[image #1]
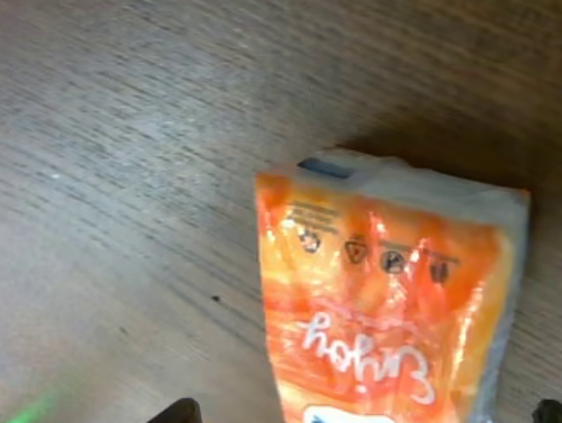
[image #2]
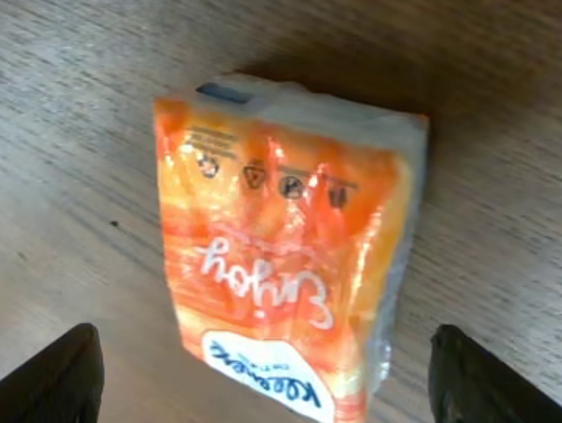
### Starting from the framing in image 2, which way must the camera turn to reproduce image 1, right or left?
left

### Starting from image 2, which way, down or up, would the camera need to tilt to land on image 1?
up

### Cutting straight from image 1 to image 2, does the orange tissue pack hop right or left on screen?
left

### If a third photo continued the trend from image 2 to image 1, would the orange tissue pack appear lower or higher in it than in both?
lower

